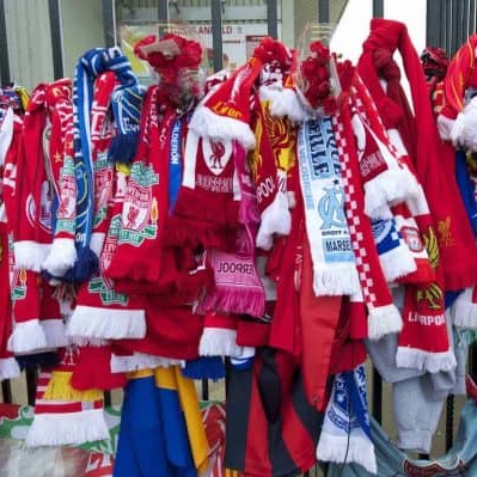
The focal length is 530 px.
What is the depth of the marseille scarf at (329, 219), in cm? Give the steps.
Endpoints: (309, 120), (338, 296)
True size ≈ 33.7 cm
Size in pixels = sqrt((338 - 309)^2 + (296 - 120)^2) = 178 px
Distance from the camera = focal length * true size / size in pixels = 530 * 33.7 / 178 = 100.3 cm
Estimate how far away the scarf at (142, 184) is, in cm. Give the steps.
Endpoints: (160, 90), (118, 280)
True size ≈ 37.6 cm
Size in pixels = sqrt((160 - 118)^2 + (280 - 90)^2) = 195 px
Distance from the camera = focal length * true size / size in pixels = 530 * 37.6 / 195 = 102.2 cm
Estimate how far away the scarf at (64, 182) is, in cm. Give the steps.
Endpoints: (61, 79), (59, 278)
True size ≈ 39.7 cm
Size in pixels = sqrt((61 - 59)^2 + (278 - 79)^2) = 199 px
Distance from the camera = focal length * true size / size in pixels = 530 * 39.7 / 199 = 105.7 cm
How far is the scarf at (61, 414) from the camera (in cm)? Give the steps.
Endpoints: (25, 436), (109, 436)
True size ≈ 17.4 cm
Size in pixels = 109 - 25 = 84 px
Distance from the camera = focal length * true size / size in pixels = 530 * 17.4 / 84 = 109.8 cm
